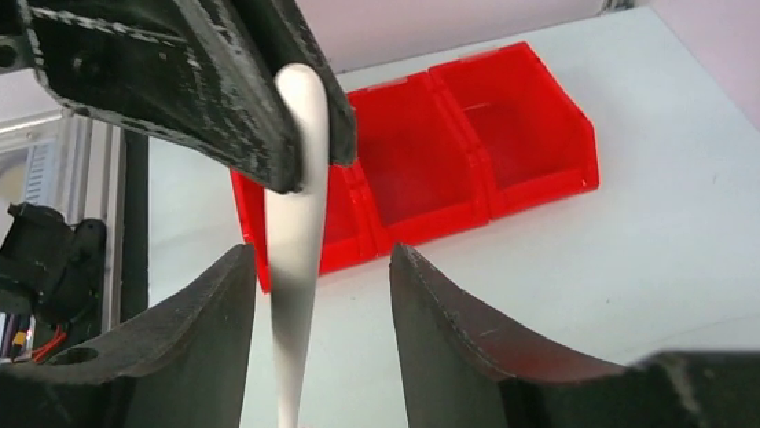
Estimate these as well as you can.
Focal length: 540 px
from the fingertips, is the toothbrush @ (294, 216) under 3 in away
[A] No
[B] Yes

B

